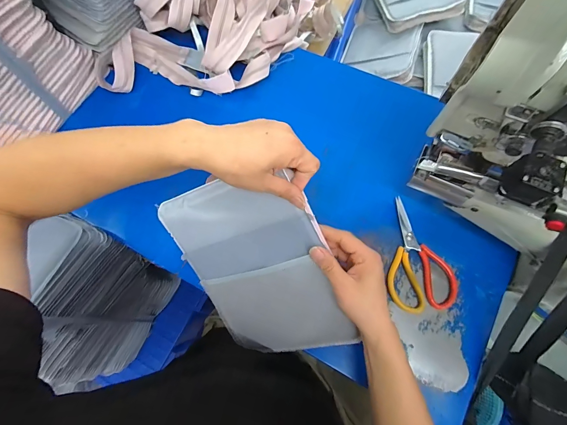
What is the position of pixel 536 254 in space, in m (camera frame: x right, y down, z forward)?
(0.364, 0.060, 0.425)

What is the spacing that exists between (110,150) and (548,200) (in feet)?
1.494

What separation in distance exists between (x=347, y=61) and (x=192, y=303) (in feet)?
2.945

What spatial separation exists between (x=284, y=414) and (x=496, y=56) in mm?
673

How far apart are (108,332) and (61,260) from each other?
1.107ft

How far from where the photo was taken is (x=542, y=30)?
20.0 centimetres

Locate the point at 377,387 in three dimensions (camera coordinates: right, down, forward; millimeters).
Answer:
(118, 219, 369)

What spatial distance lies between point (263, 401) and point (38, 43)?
817 mm

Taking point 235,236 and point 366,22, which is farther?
point 366,22

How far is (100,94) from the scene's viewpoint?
644 millimetres

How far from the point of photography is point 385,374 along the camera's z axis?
14.18 inches

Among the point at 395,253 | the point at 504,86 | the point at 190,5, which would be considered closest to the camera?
the point at 504,86

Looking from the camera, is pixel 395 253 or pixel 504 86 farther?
pixel 395 253

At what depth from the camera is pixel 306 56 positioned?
0.665 metres

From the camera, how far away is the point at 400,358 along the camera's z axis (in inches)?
14.01

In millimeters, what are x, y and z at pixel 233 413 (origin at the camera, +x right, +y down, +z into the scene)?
(-102, 411, 604)

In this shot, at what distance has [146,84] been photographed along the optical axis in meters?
0.656

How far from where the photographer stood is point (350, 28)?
37.40 inches

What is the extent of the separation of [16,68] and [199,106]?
0.315m

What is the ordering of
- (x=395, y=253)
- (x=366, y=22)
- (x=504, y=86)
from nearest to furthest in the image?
(x=504, y=86) → (x=395, y=253) → (x=366, y=22)

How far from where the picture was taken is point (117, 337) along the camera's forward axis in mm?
779

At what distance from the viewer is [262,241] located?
424 mm
